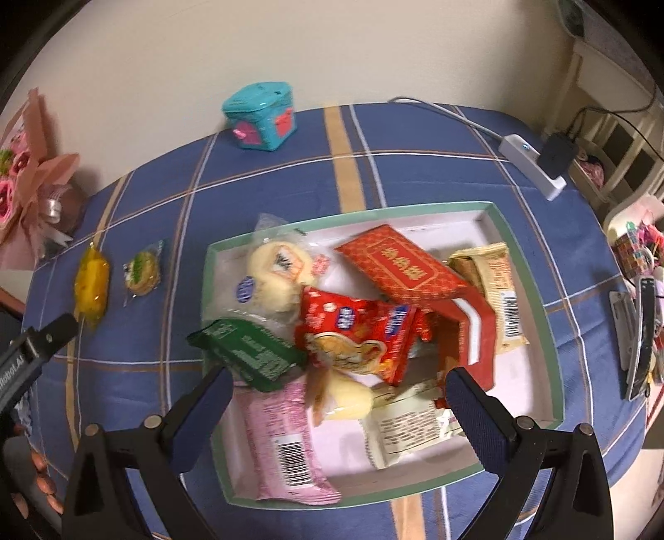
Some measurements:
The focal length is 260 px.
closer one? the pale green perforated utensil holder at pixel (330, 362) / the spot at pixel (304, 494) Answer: The camera can't see the pale green perforated utensil holder from here.
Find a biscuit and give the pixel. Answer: (143, 272)
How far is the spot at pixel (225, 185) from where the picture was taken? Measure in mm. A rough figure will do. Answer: Somewhere near 288 millimeters.
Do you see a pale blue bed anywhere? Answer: Nope.
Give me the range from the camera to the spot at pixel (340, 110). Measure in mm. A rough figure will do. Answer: Somewhere near 344 millimeters.
